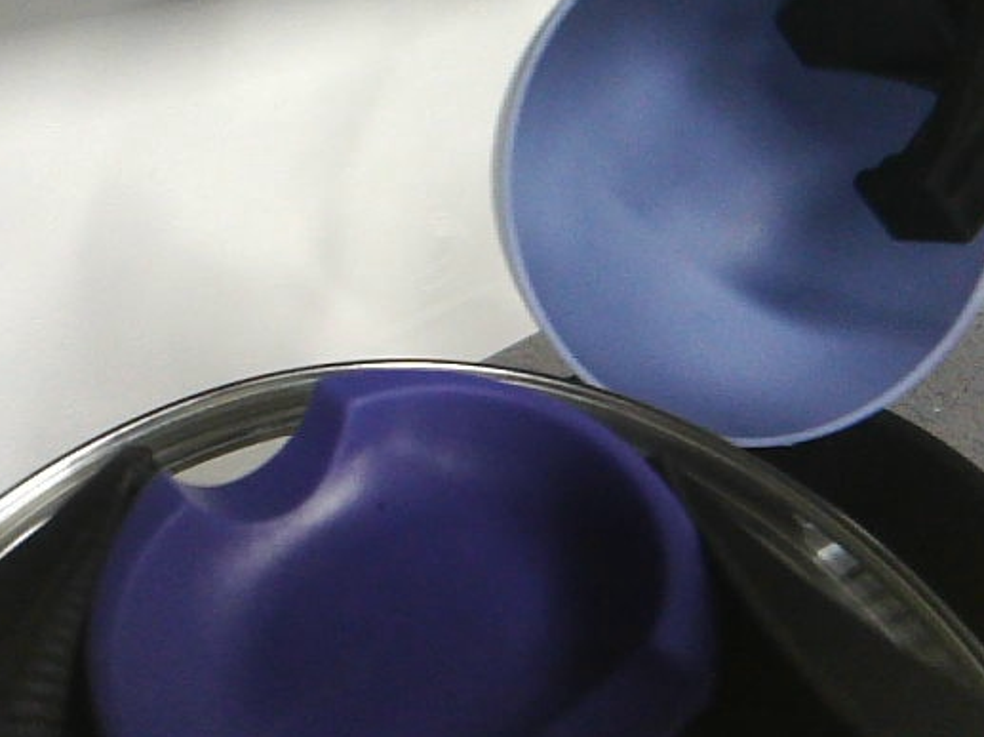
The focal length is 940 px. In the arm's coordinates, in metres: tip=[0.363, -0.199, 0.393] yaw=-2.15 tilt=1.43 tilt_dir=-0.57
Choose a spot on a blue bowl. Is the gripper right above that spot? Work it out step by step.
Blue bowl: pixel (703, 259)
Going straight down, the gripper lands at: (393, 517)
Error right in the picture ≈ 0.102 m
Error up in the picture ≈ 0.191 m
Picture right, in the arm's axes = (cos(yaw), sin(yaw)) = (cos(-2.15), sin(-2.15)) = (-0.547, -0.837)
Picture up, in the arm's axes = (-sin(yaw), cos(yaw)) = (0.837, -0.547)
Move = error right * picture right + error up * picture up = 0.102 * (-0.547, -0.837) + 0.191 * (0.837, -0.547) = (0.104, -0.190) m
Target = tip + move = (0.363, -0.199) + (0.104, -0.190) = (0.467, -0.389) m
Length of the move = sqrt(0.104^2 + (-0.190)^2) = 0.217 m
Lined up (within 0.02 m)? 0.217 >= 0.02, so no
